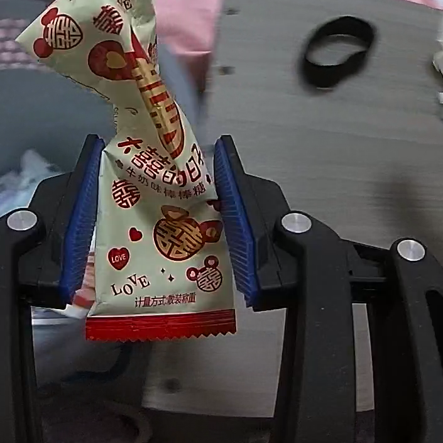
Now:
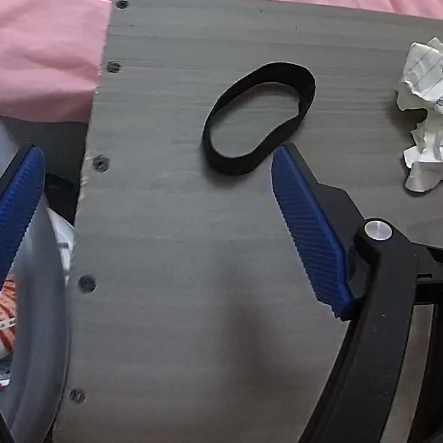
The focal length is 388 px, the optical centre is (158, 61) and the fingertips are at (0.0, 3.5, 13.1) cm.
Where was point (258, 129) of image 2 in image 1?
[341, 53]
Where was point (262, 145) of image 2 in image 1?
[342, 65]
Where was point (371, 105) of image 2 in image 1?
[417, 61]
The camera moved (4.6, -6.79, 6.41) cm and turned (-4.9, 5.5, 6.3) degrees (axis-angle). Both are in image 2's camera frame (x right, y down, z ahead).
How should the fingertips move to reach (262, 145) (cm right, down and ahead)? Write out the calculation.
Match in image 1: (342, 65)
Lens distortion: noticeable, but triangulation still works here
Without the rotation = (342, 65) rotated by (4.9, -5.5, -6.3) degrees = (297, 15)
Disparity in y = 15 − 145 = -130 px
Pixels from centre = 15 − 61 = -46 px
Depth = (focal length × move down − pixels from centre × move ahead) / disparity = (388 × (-6.79) − (-46) × 6.41) / (-130) = (-2634.52 − (-294.86)) / (-130) = -2339.66 / (-130) = 18.0 cm
Right of the camera ≈ 5.0 cm
Down from the camera ≈ 4.1 cm
Offset = (right, down, depth) − fingertips = (5.0, 4.1, 18.0) − (0.0, 3.5, 13.1) = (5.0, 0.6, 4.9) cm
Between the fingers? no
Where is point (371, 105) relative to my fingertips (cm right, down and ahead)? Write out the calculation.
Match in image 1: (417, 61)
Lens distortion: too large to triangulate
Depth ≈ 20.2 cm
Right of the camera ≈ 12.5 cm
Down from the camera ≈ 2.6 cm
Offset = (right, down, depth) − fingertips = (12.5, 2.6, 20.2) − (0.0, 3.5, 13.1) = (12.5, -0.9, 7.1) cm
Between the fingers? no
